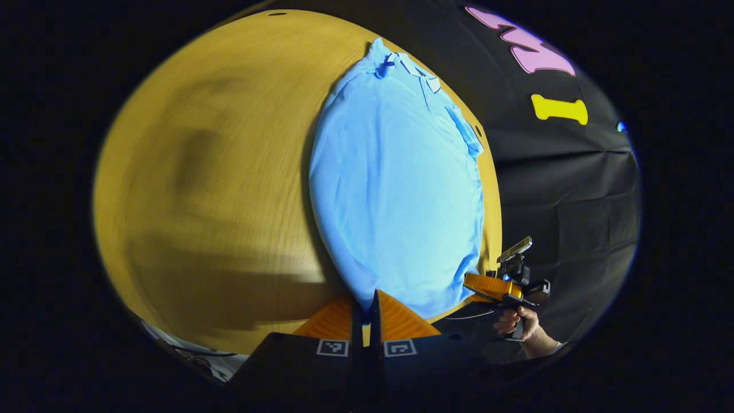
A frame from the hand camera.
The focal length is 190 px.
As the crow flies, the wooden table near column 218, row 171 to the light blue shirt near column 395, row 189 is 0.158 m.
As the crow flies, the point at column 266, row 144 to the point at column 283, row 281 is 0.107 m.
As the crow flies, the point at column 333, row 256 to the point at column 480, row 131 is 0.857 m.
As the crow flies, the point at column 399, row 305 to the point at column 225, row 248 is 0.121 m.
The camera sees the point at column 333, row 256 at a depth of 0.123 m.
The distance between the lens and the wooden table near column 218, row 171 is 0.084 m.
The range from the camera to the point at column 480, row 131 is 0.650 m.
